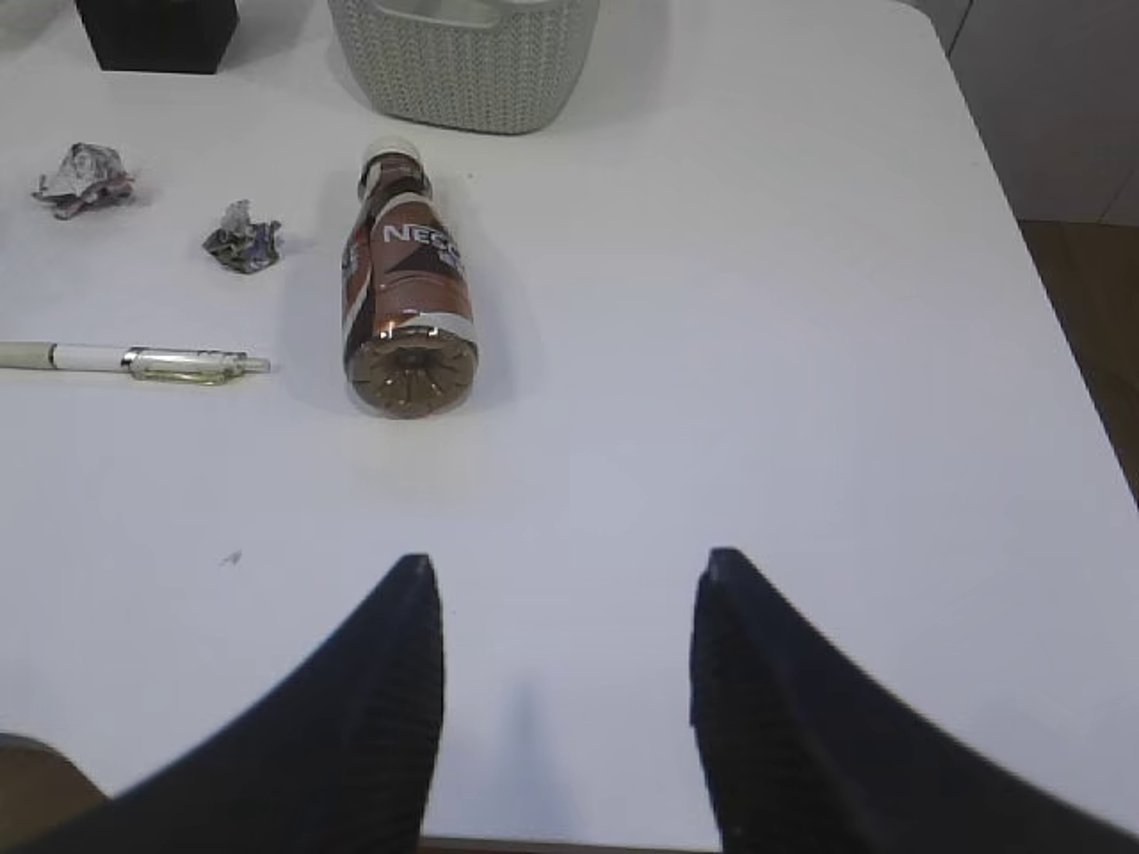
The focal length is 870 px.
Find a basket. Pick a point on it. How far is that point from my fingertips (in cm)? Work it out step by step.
Where the fingertips would meet: pixel (564, 576), depth ≈ 12.1 cm
Basket: pixel (492, 66), depth ≈ 49.1 cm
Ahead = object depth − fingertip depth = 49.1 − 12.1 = 37.0 cm
Right of the fingertips ≈ -4.4 cm
Down from the fingertips ≈ -20.8 cm
Straight-line distance = √(ahead² + right² + down²) = √(37.0² + (-4.4)² + (-20.8)²) = 42.7 cm
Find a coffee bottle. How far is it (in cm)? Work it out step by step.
Position in the image: (410, 321)
Edges: (344, 280), (463, 275)
Span in the image = √((463 − 344)² + (280 − 275)²) = 119 px
Real span ≈ 5.3 cm
Depth = focal length × real span / span in the image = 870 × 5.3 / 119 = 38.7 cm
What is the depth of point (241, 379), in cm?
41.1
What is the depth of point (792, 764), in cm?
7.7
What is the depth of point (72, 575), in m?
0.347
